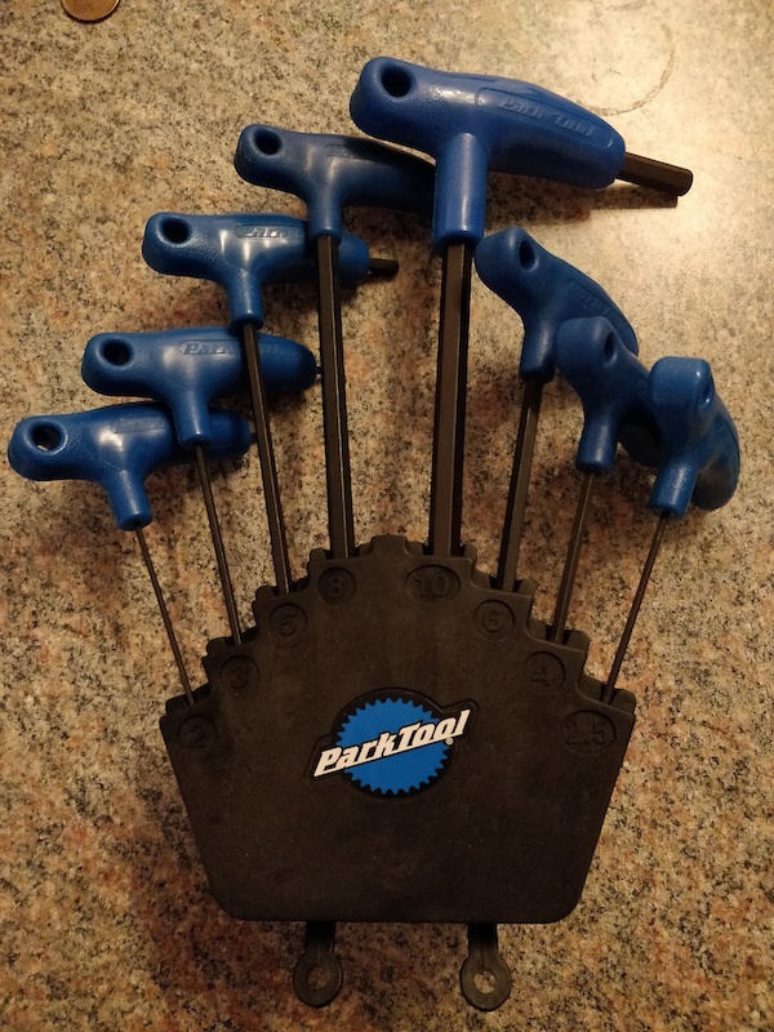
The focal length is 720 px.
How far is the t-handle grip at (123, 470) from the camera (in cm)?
26.6
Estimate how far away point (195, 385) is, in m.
0.263
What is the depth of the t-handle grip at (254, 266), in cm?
28.2
